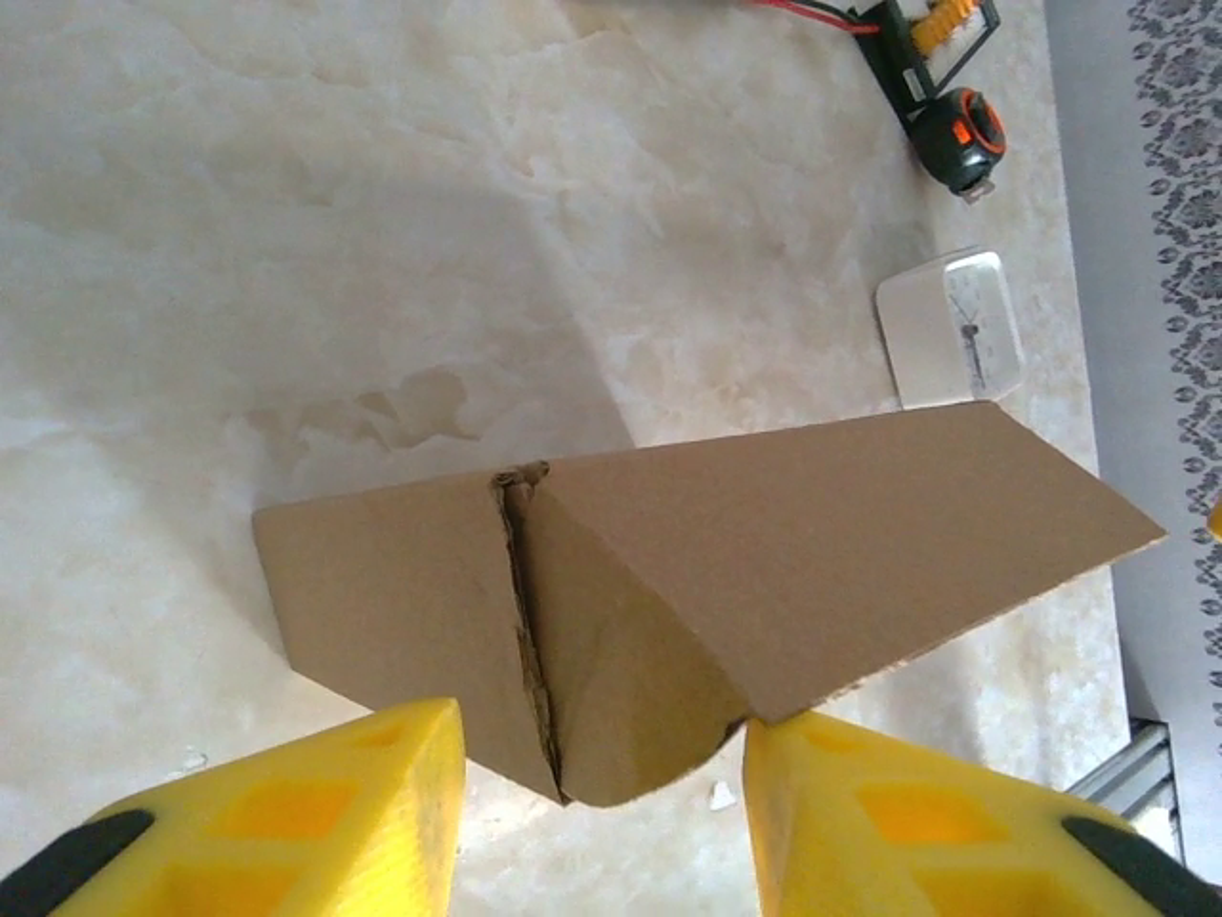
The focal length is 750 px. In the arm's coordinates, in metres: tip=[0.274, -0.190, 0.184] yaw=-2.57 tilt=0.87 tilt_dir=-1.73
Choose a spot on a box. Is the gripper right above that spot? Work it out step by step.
Box: pixel (764, 545)
Where the gripper would land: (253, 643)
Offset right in the picture ≈ 0.034 m
Offset up in the picture ≈ 0.026 m
Picture right, in the arm's axes = (cos(yaw), sin(yaw)) = (cos(-2.57), sin(-2.57)) = (-0.841, -0.541)
Picture up, in the arm's axes = (-sin(yaw), cos(yaw)) = (0.541, -0.841)
Move = offset right × picture right + offset up × picture up = 0.034 × (-0.841, -0.541) + 0.026 × (0.541, -0.841) = (-0.015, -0.040) m
Goal = tip + move = (0.274, -0.190) + (-0.015, -0.040) = (0.259, -0.230) m
Distance to move = √((-0.015)² + (-0.040)²) = 0.043 m
Lined up (within 0.02 m)? 0.043 ≥ 0.02, so no
